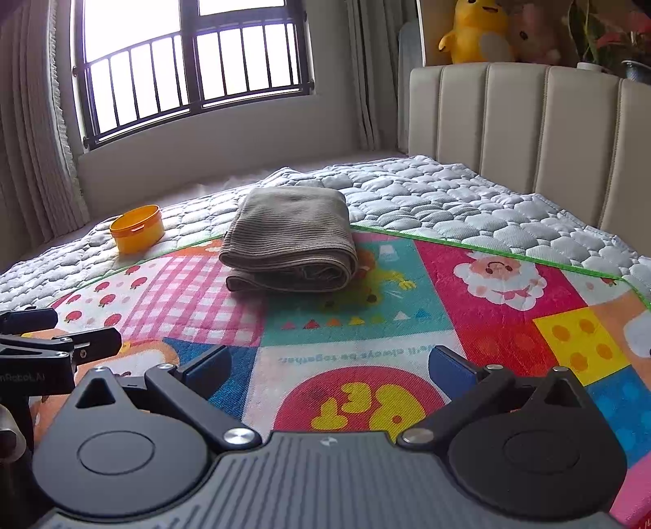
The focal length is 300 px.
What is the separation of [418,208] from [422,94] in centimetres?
57.3

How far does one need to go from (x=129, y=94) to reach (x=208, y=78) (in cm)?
46.0

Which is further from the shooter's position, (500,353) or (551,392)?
(500,353)

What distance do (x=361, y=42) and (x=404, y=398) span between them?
5.899ft

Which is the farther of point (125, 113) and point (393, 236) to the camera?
point (125, 113)

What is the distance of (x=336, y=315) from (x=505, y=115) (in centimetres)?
66.1

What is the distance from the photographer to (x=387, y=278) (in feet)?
1.18

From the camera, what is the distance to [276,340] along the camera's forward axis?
29.1 cm

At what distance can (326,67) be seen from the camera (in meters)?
1.44

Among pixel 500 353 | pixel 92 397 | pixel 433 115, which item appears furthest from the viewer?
pixel 433 115

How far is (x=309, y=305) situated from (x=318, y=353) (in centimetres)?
7.3

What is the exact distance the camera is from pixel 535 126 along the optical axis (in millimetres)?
506

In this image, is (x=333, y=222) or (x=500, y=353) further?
(x=333, y=222)

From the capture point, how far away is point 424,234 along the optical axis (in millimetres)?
452

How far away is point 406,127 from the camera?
4.968 feet

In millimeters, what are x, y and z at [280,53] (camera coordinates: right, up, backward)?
(-274, 1264, -1368)

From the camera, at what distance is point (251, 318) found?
1.055ft

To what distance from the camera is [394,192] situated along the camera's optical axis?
2.022 feet

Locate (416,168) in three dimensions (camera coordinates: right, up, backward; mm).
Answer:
(246, 301, -792)

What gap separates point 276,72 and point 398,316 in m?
1.68

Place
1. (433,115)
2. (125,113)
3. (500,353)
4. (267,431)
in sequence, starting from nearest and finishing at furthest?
(267,431)
(500,353)
(433,115)
(125,113)

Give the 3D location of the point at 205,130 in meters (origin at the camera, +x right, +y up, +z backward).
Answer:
(-0.659, 0.777, -1.393)

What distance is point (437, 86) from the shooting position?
0.76 meters
